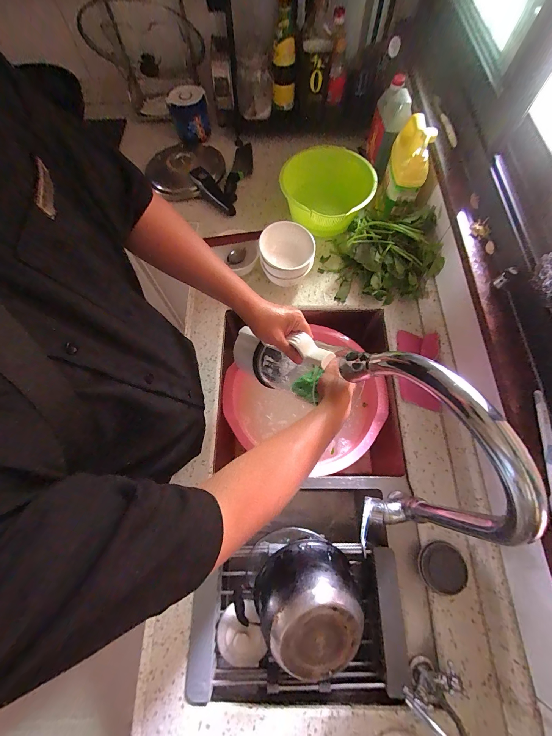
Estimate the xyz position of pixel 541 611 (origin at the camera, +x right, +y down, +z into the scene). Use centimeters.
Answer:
(37.0, 33.9, 40.5)

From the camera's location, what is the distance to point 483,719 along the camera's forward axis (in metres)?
0.45

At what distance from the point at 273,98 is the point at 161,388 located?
995 mm

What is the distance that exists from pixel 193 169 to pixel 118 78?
423mm

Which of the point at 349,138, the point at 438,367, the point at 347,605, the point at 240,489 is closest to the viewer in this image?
the point at 438,367

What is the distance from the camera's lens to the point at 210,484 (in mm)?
318

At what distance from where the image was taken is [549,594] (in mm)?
394

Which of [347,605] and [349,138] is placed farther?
[349,138]

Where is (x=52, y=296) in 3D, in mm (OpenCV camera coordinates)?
(-186, -60, 242)

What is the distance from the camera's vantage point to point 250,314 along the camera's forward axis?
46.7 cm

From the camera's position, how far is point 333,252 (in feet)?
2.55

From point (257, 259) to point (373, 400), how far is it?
0.47 m

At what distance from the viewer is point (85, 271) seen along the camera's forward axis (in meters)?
0.28

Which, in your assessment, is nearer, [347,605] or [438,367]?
[438,367]

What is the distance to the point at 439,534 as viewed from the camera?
0.54m

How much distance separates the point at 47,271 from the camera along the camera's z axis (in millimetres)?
239

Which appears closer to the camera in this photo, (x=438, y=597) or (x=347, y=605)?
(x=347, y=605)

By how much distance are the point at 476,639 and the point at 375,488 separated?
26.5cm

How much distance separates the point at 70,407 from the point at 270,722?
574 millimetres

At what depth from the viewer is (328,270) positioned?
762mm

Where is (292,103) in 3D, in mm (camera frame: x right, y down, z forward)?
(49, -811, 889)

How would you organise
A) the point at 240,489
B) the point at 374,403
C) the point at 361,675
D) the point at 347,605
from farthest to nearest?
the point at 374,403 > the point at 361,675 > the point at 347,605 > the point at 240,489

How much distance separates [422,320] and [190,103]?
91.5cm
